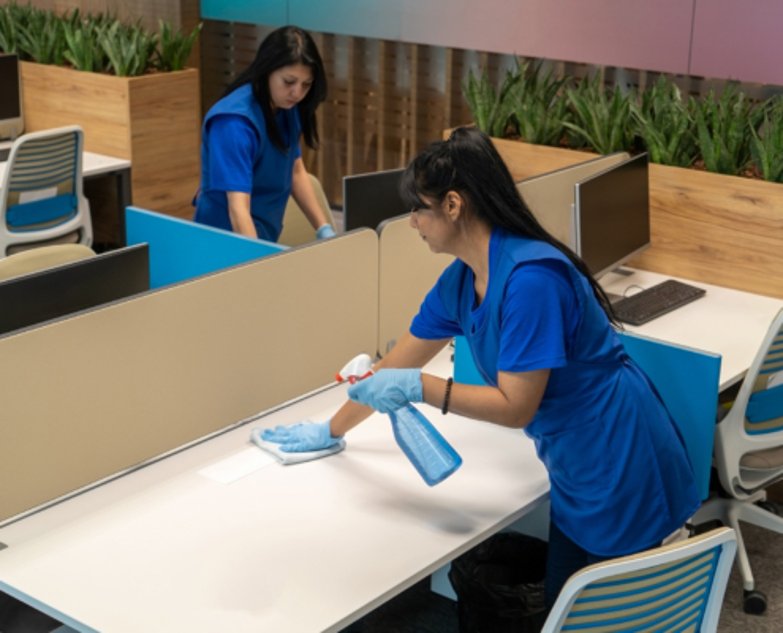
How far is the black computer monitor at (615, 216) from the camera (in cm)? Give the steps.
Opposite edges: (646, 154), (597, 278)
Physical size ≈ 41.2 cm
Size in the image = √((646 − 597)² + (278 − 154)²) = 133 px
Focal length ≈ 1020 px
Distance from the camera = focal length × physical size / size in the image = 1020 × 41.2 / 133 = 316.0 cm
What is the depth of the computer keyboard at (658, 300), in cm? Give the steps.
Opposite edges: (618, 320), (699, 288)
Physical size ≈ 27.1 cm
Size in the image = √((699 − 618)² + (320 − 288)²) = 87 px
Distance from the camera = focal length × physical size / size in the image = 1020 × 27.1 / 87 = 317.7 cm
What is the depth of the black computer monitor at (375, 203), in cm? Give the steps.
Opposite edges: (343, 208), (408, 208)
Physical size ≈ 20.6 cm
Size in the image = 408 − 343 = 65 px
Distance from the camera = focal length × physical size / size in the image = 1020 × 20.6 / 65 = 323.3 cm
